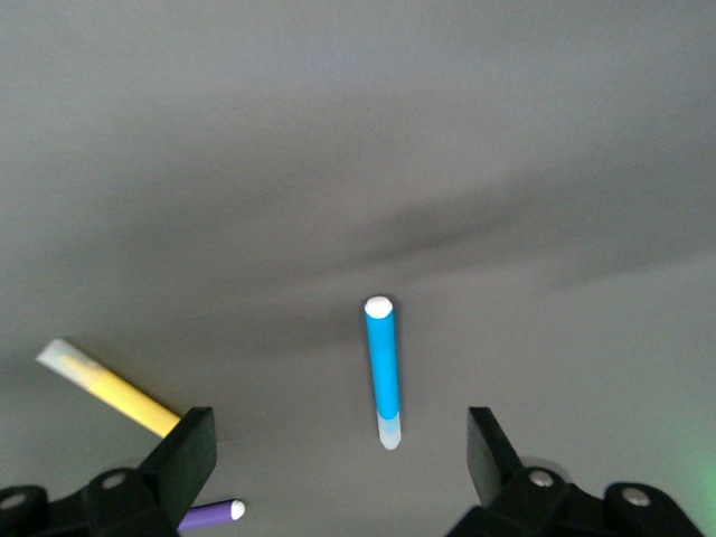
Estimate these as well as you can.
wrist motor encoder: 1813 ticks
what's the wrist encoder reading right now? 1813 ticks
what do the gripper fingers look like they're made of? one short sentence They look like black plastic.
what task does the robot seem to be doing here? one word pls Grasping
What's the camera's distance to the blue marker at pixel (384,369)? around 0.261 m
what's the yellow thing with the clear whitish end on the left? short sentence It looks like a yellow marker with a translucent cap.
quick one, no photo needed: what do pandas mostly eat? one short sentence Giant pandas mostly eat bamboo.
